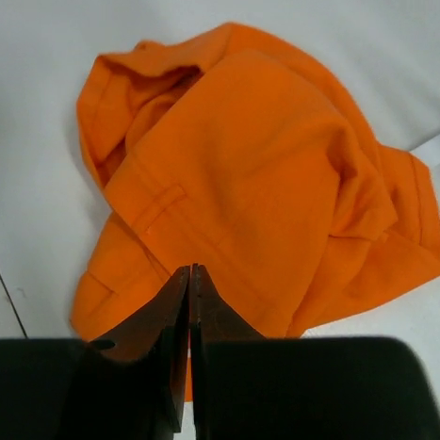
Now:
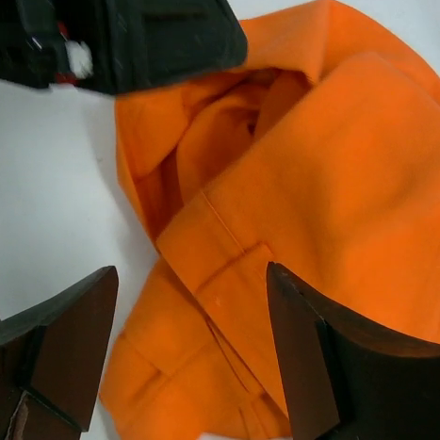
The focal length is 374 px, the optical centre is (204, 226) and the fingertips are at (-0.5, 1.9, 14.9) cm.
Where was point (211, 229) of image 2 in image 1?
[139, 178]
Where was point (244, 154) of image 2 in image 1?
[156, 124]
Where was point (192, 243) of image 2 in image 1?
[127, 189]
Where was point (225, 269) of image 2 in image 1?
[152, 206]
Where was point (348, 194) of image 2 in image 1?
[232, 141]
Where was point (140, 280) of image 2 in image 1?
[99, 230]
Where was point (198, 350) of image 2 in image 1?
[139, 273]
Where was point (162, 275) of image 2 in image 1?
[112, 221]
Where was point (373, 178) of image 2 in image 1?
[251, 129]
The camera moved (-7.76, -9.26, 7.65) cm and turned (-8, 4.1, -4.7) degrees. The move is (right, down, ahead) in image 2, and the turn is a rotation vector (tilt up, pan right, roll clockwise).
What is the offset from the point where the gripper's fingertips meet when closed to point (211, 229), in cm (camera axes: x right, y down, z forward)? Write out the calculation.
Match in image 1: (139, 178)
Lens distortion: small
With the camera's turn undone = (139, 178) rotated by (8, -4.1, 4.7) degrees = (115, 116)
Shift in y = 116 - 229 = -113 px
Pixels from centre = 116 - 226 = -110 px
Depth = (focal length * move down - pixels from centre * move ahead) / shift = (374 * (-9.26) - (-110) * 7.65) / (-113) = (-3463.24 - (-841.5)) / (-113) = -2621.74 / (-113) = 23.2 cm
Right of the camera = (x - centre x) * depth / focal length = (211 - 204) * 23.2 / 374 = 0.4 cm
Down from the camera = (y - centre y) * depth / focal length = (229 - 226) * 23.2 / 374 = 0.2 cm
Offset = (right, down, depth) - fingertips = (0.4, 0.2, 23.2) - (-0.5, 1.9, 14.9) = (0.9, -1.7, 8.3) cm
Would the fingertips close on that exact spot? no
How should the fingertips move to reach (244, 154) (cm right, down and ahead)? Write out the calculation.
Match in image 1: (156, 124)
Lens distortion: small
With the camera's turn undone = (156, 124) rotated by (8, -4.1, 4.7) degrees = (137, 59)
Shift in x = 137 - 244 = -107 px
Pixels from centre = 137 - 204 = -67 px
Depth = (focal length * move right - pixels from centre * move ahead) / shift = (374 * (-7.76) - (-67) * 7.65) / (-107) = (-2902.24 - (-512.55)) / (-107) = -2389.69 / (-107) = 22.3 cm
Right of the camera = (x - centre x) * depth / focal length = (244 - 204) * 22.3 / 374 = 2.4 cm
Down from the camera = (y - centre y) * depth / focal length = (154 - 226) * 22.3 / 374 = -4.3 cm
Offset = (right, down, depth) - fingertips = (2.4, -4.3, 22.3) - (-0.5, 1.9, 14.9) = (2.9, -6.2, 7.4) cm
Would the fingertips close on that exact spot? no
